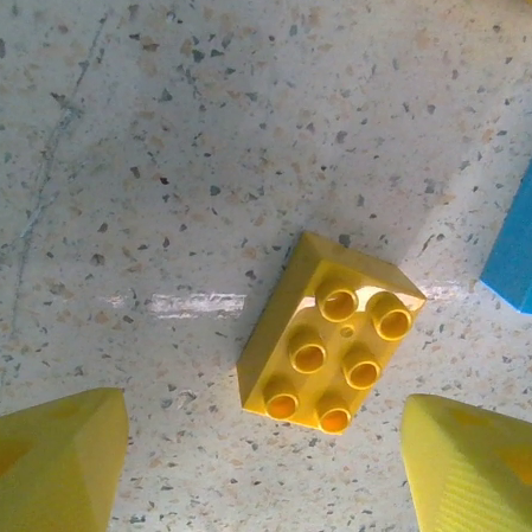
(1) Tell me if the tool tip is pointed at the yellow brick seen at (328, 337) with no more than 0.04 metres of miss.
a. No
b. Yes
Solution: b
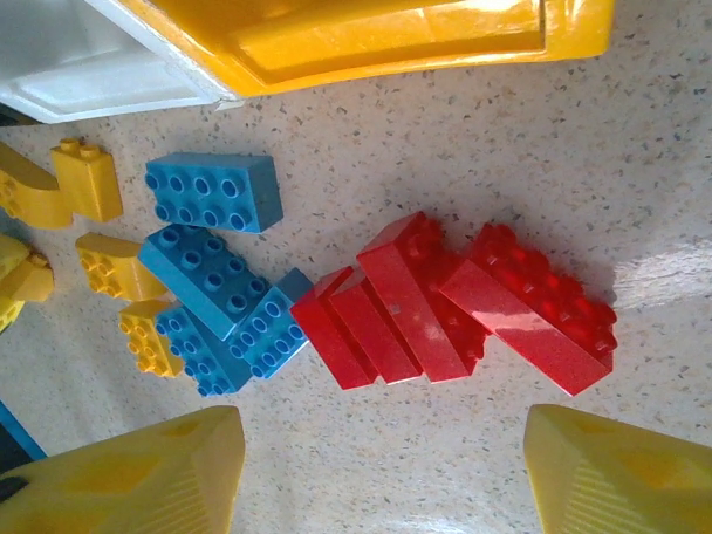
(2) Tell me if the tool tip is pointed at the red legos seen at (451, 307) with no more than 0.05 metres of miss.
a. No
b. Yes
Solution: b
